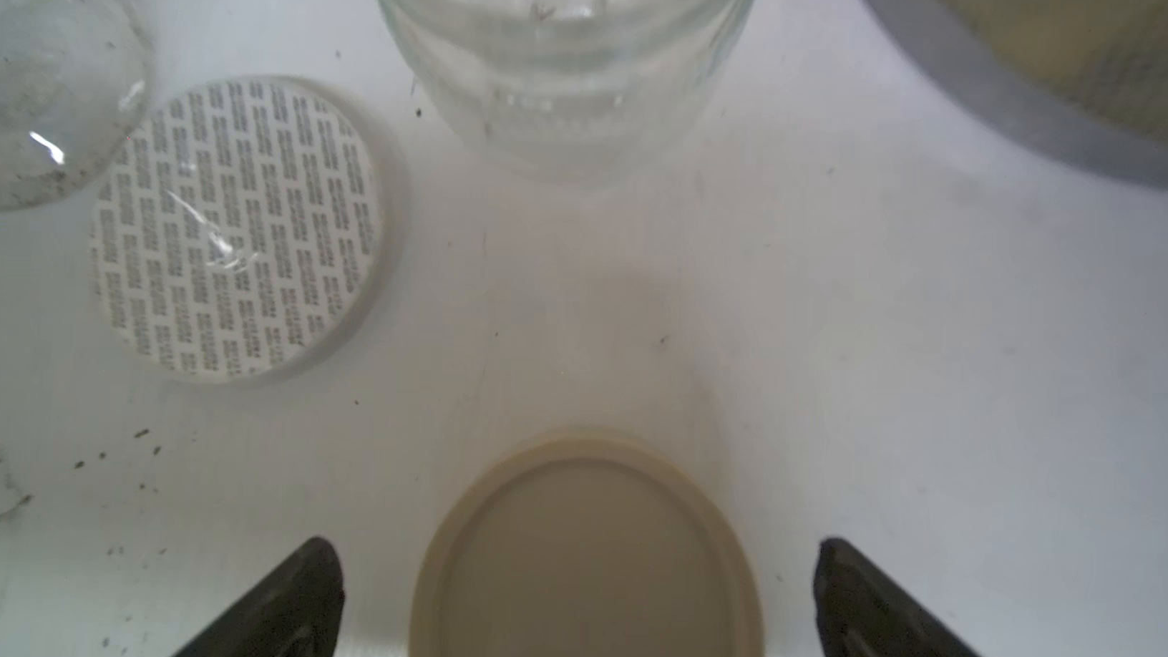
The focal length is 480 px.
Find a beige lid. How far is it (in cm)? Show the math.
Location: (587, 610)
Opposite edges: (419, 577), (751, 577)
Apparent size = 751 − 419 = 332 px
Actual size ≈ 7.8 cm
Distance from the camera = focal length × actual size ÷ apparent size = 480 × 7.8 ÷ 332 = 11.3 cm
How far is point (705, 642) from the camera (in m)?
0.107
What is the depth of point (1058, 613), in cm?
11.8
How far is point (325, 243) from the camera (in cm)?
13.6
